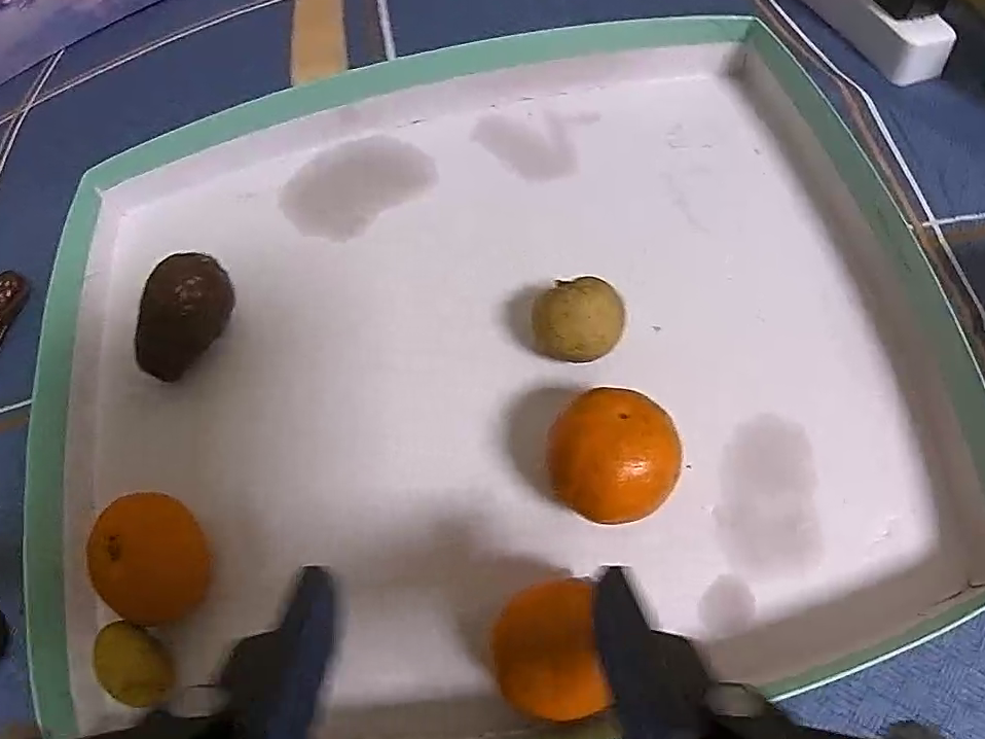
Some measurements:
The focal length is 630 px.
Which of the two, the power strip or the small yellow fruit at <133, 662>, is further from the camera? The power strip.
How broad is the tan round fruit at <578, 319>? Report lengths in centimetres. 2.7 centimeters.
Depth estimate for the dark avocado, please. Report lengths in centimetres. 18.8 centimeters.
